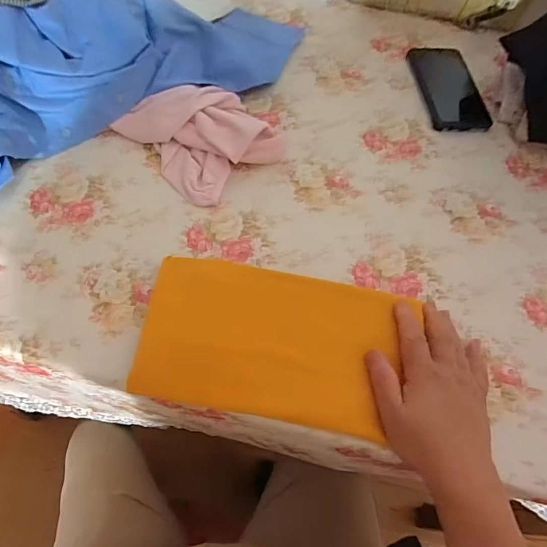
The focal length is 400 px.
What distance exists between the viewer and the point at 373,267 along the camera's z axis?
0.464 metres

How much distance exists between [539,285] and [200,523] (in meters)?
0.941

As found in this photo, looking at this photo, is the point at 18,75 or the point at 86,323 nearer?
the point at 86,323

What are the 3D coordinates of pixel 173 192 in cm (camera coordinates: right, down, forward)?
(-12.1, -9.2, 47.7)

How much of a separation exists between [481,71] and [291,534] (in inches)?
28.80

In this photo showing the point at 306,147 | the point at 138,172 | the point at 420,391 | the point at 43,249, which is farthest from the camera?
the point at 306,147

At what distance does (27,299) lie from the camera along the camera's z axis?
38.5cm

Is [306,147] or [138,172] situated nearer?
[138,172]

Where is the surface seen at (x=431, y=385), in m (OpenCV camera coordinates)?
(0.135, 0.101, 0.358)

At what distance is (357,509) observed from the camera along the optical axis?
1.756 feet

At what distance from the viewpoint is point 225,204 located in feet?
1.579

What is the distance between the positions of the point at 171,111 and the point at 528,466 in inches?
21.05

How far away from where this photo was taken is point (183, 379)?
0.354 metres

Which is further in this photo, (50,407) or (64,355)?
(50,407)

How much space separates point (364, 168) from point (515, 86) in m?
0.248

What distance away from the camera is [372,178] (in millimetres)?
537

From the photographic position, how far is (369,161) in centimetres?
55.2

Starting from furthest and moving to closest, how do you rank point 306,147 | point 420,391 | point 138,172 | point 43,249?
point 306,147 → point 138,172 → point 43,249 → point 420,391

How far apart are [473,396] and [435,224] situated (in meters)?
0.220

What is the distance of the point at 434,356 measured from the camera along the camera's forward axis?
1.246ft

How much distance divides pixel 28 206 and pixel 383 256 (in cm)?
40.7

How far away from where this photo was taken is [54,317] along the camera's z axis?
0.379 metres

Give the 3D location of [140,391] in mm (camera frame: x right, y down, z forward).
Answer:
(-122, 108, 340)
